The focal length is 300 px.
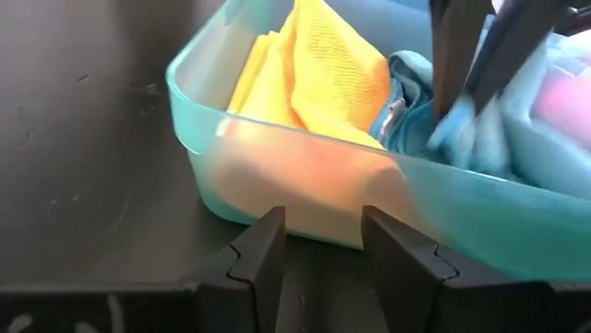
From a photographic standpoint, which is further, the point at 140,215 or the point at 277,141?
the point at 140,215

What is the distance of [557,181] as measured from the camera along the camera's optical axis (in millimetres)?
124

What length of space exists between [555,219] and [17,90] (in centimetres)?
25.8

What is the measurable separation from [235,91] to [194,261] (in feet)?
0.291

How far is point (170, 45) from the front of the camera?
8.86 inches

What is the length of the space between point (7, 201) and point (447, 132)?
0.186 m

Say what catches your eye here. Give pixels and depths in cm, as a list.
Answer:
- folded yellow towel [309,74]: 15.0 cm

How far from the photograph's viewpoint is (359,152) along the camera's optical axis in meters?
0.094

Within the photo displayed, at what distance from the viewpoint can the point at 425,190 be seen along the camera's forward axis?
100mm

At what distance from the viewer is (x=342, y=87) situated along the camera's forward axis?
0.501 feet

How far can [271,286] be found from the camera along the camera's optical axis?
7.5 centimetres

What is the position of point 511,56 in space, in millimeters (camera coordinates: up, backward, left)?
(42, -111, -80)

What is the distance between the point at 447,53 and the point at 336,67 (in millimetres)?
55

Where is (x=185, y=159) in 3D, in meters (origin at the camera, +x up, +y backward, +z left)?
(0.005, -0.158, 0.060)

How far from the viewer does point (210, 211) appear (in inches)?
5.55

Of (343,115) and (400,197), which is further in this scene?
(343,115)

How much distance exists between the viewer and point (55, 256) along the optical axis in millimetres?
114

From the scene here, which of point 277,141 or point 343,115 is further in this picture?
point 343,115
